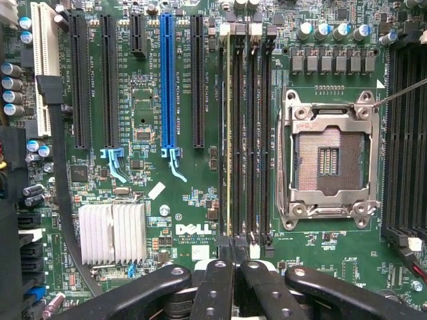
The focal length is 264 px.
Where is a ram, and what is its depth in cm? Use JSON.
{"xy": [229, 133], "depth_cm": 18.9}
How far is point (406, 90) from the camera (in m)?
0.16
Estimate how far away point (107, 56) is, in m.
0.18
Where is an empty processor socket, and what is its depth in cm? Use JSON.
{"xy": [327, 160], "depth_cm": 19.2}
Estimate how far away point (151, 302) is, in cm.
8.8
